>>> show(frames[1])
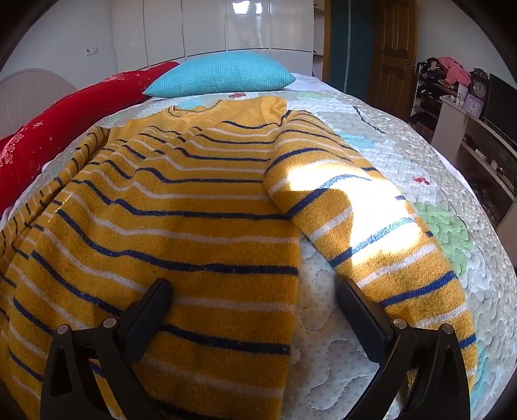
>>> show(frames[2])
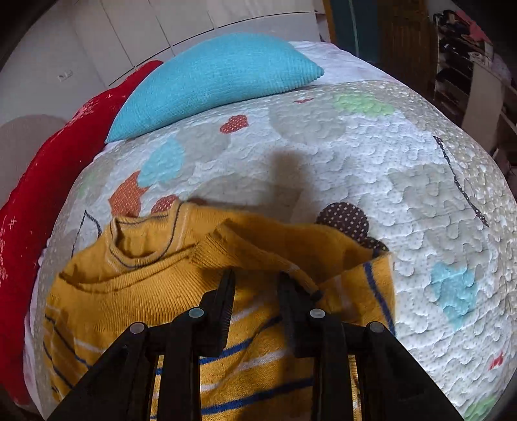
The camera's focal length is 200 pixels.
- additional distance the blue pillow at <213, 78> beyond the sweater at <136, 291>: 0.113 meters
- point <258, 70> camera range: 0.242 meters
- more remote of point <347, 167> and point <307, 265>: point <347, 167>
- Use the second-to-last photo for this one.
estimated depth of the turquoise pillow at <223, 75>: 0.422 meters
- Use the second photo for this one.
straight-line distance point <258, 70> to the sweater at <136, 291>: 0.331 meters
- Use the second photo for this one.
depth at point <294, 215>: 0.168 meters
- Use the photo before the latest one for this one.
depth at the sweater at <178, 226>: 0.133 meters
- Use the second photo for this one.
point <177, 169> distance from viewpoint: 0.245 meters
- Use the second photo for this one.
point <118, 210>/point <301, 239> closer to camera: point <301, 239>
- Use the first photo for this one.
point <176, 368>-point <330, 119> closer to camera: point <176, 368>
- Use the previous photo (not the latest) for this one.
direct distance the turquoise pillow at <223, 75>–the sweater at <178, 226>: 0.497 meters
